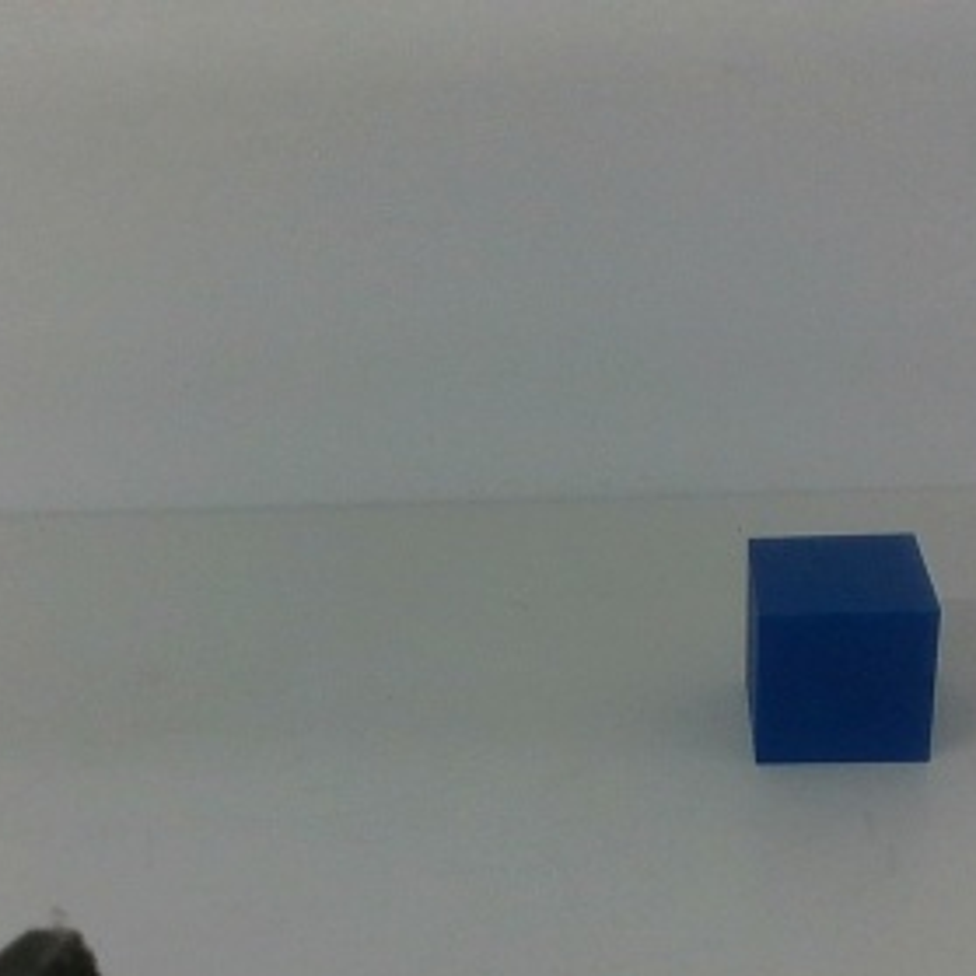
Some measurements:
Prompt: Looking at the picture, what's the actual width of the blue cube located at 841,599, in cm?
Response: About 5.1 cm across.

